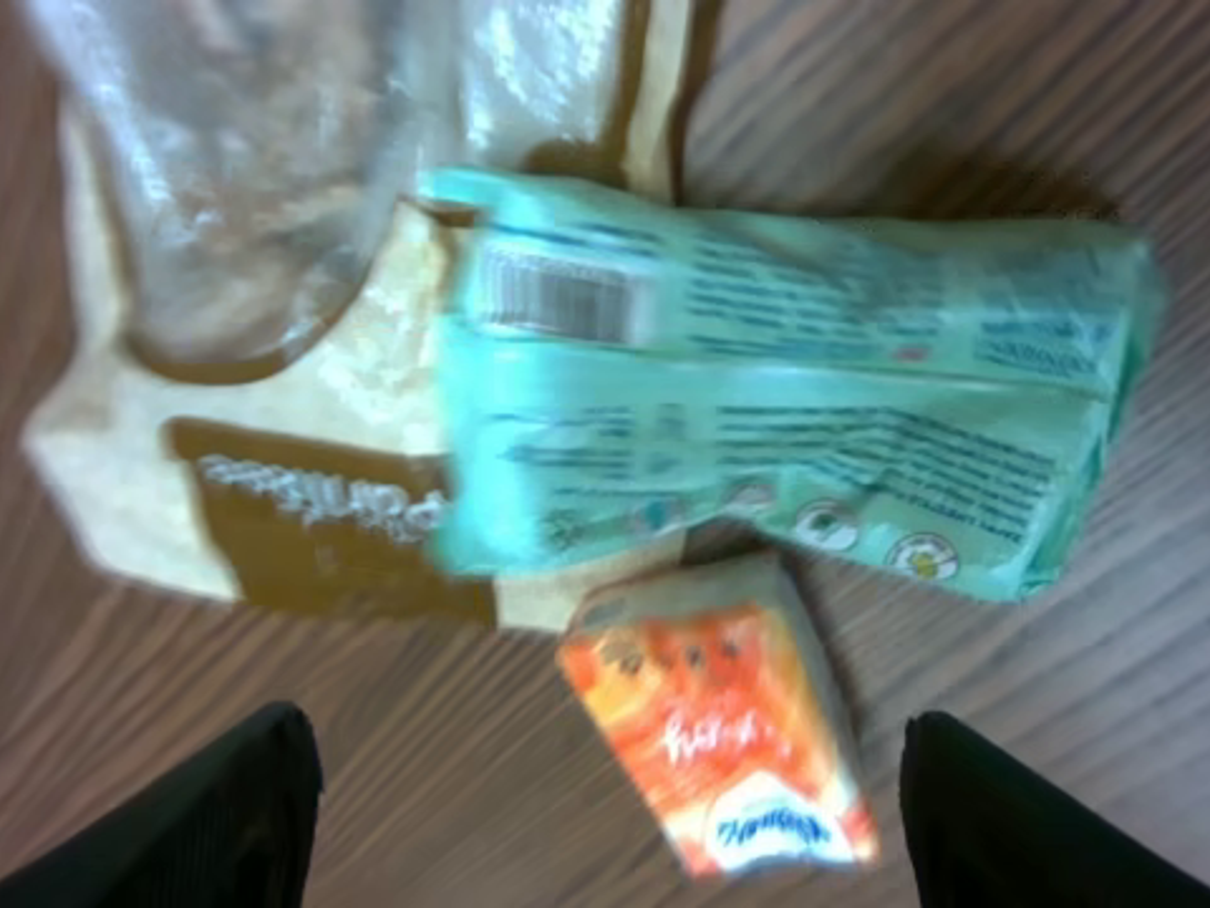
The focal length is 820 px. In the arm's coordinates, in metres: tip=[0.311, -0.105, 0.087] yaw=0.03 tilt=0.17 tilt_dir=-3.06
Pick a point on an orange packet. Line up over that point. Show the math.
Orange packet: at (689, 654)
Where the gripper would land: (688, 500)
Error right in the picture: about 0.001 m
Error up in the picture: about -0.042 m
Picture right, in the arm's axes = (cos(yaw), sin(yaw)) = (cos(0.03), sin(0.03)) = (1.000, 0.030)
Picture up, in the arm's axes = (-sin(yaw), cos(yaw)) = (-0.030, 1.000)
Move = error right * picture right + error up * picture up = 0.001 * (1.000, 0.030) + (-0.042) * (-0.030, 1.000) = (0.002, -0.042) m
Target = tip + move = (0.311, -0.105) + (0.002, -0.042) = (0.313, -0.147) m
Distance to move = sqrt(0.002^2 + (-0.042)^2) = 0.042 m
Lined up before the move (within 0.02 m)? 0.042 >= 0.02, so no
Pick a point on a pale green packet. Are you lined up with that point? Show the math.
Pale green packet: at (845, 382)
Where the gripper would land: (688, 500)
Error right in the picture: about 0.026 m
Error up in the picture: about 0.025 m
Picture right, in the arm's axes = (cos(yaw), sin(yaw)) = (cos(0.03), sin(0.03)) = (1.000, 0.030)
Picture up, in the arm's axes = (-sin(yaw), cos(yaw)) = (-0.030, 1.000)
Move = error right * picture right + error up * picture up = 0.026 * (1.000, 0.030) + 0.025 * (-0.030, 1.000) = (0.025, 0.026) m
Target = tip + move = (0.311, -0.105) + (0.025, 0.026) = (0.336, -0.079) m
Distance to move = sqrt(0.025^2 + 0.026^2) = 0.036 m
Lined up (within 0.02 m)? 0.036 >= 0.02, so no
